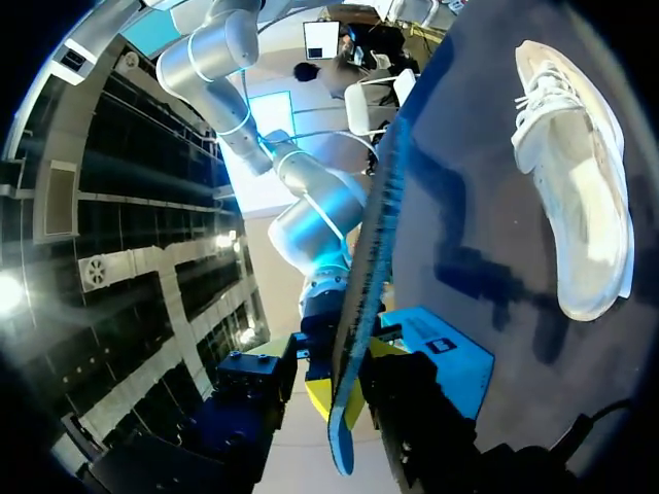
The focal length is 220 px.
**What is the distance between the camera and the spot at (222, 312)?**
Its depth is about 4.874 m.

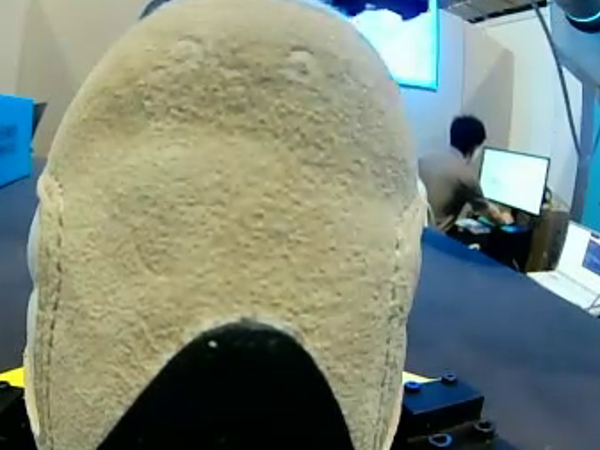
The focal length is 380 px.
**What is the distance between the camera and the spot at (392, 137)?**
Its depth is about 0.068 m.

